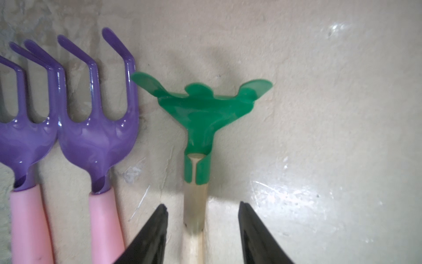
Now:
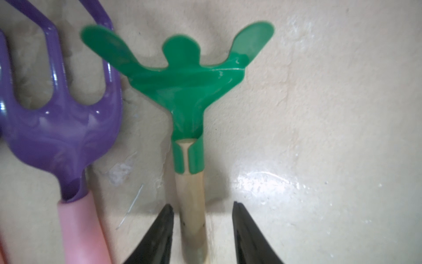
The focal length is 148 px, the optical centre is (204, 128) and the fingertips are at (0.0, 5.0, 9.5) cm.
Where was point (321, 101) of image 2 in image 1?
[308, 117]
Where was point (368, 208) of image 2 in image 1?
[368, 227]
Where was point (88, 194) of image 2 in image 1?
[110, 189]
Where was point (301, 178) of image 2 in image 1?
[292, 189]
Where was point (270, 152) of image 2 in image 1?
[259, 163]
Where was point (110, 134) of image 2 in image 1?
[129, 143]
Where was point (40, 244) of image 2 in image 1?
[74, 227]
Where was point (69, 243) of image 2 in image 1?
[95, 228]
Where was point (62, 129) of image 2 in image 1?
[96, 137]
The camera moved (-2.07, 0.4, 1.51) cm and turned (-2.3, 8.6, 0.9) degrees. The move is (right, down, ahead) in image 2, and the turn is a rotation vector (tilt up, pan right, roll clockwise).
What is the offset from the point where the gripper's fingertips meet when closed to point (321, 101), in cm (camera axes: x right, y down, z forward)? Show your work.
Match in image 1: (308, 117)
Lens distortion: small
Corrected for the turn = (308, 117) rotated by (2.3, -8.6, -0.9) degrees = (278, 111)
Disparity in x = 278 − 321 = -43 px
Pixels from centre = 278 − 204 = 74 px
Depth = (focal length × move right − pixels from centre × move ahead) / disparity = (148 × (-2.07) − 74 × 1.51) / (-43) = (-306.36 − 111.74) / (-43) = -418.1 / (-43) = 9.7 cm
Right of the camera ≈ 7.7 cm
Down from the camera ≈ -1.6 cm
From the fingertips = (right, down, depth) − fingertips = (7.7, -1.6, 9.7) − (0.0, 5.0, 9.5) = (7.7, -6.6, 0.2) cm
Between the fingers? no
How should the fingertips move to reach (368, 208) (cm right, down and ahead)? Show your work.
Match in image 1: (368, 227)
Lens distortion: small
Corrected for the turn = (368, 227) rotated by (2.3, -8.6, -0.9) degrees = (324, 204)
Disparity in x = 324 − 368 = -44 px
Pixels from centre = 324 − 204 = 120 px
Depth = (focal length × move right − pixels from centre × move ahead) / disparity = (148 × (-2.07) − 120 × 1.51) / (-44) = (-306.36 − 181.2) / (-44) = -487.56 / (-44) = 11.1 cm
Right of the camera ≈ 12.3 cm
Down from the camera ≈ 5.7 cm
From the fingertips = (right, down, depth) − fingertips = (12.3, 5.7, 11.1) − (0.0, 5.0, 9.5) = (12.3, 0.7, 1.6) cm
Between the fingers? no
